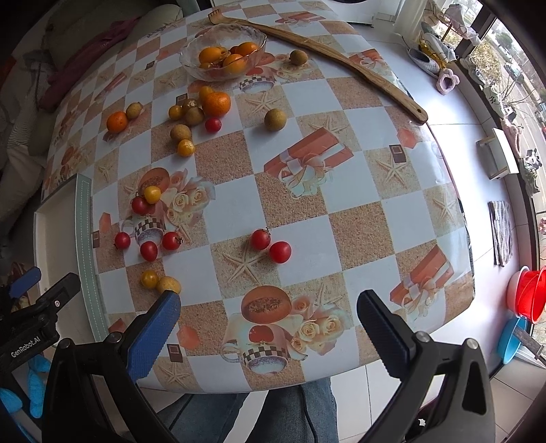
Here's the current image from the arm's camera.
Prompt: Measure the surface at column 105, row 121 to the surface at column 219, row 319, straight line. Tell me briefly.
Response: Best guess: 15.7 in.

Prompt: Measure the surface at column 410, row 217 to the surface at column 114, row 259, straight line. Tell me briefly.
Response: Best guess: 15.3 in.

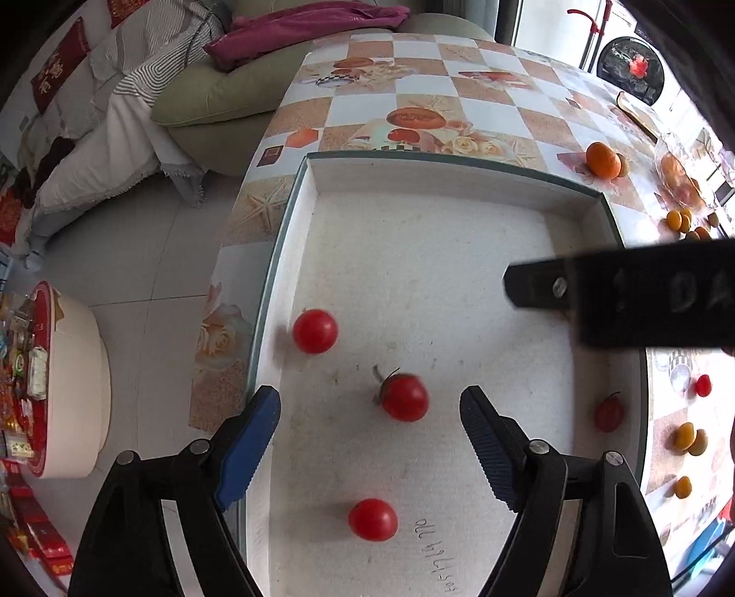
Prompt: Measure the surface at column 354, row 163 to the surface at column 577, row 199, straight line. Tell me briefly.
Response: Best guess: 6.2 in.

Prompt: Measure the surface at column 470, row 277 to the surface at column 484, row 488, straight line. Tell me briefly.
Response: Best guess: 4.7 in.

